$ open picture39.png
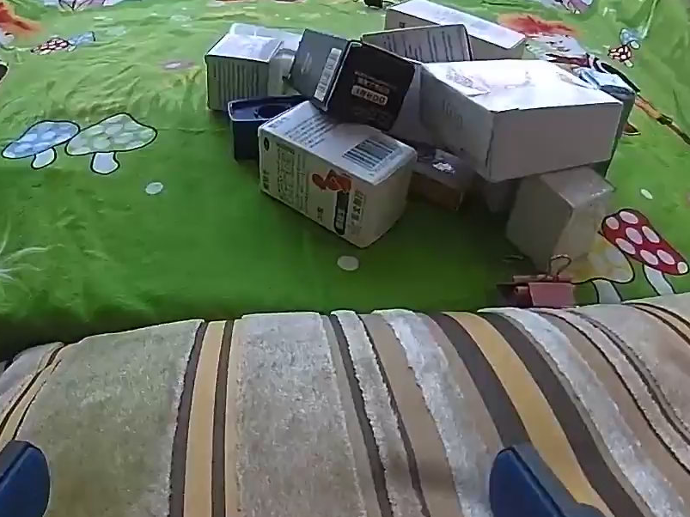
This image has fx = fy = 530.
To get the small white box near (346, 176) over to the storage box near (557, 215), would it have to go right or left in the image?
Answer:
right
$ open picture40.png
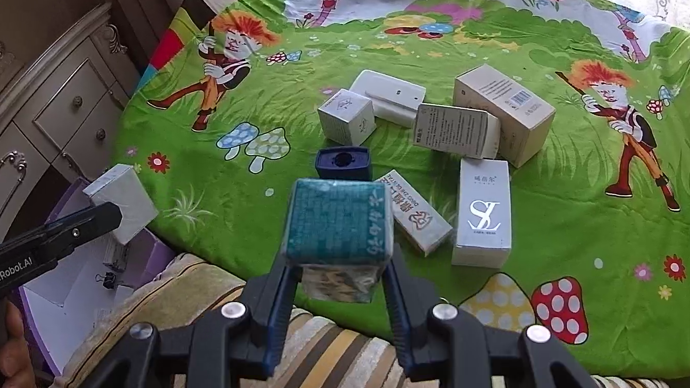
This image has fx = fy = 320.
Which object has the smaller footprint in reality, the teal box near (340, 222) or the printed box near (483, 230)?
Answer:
the teal box
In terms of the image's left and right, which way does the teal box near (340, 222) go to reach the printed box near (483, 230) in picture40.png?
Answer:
right
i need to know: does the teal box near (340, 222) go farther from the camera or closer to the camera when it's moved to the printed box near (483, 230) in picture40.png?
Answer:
farther
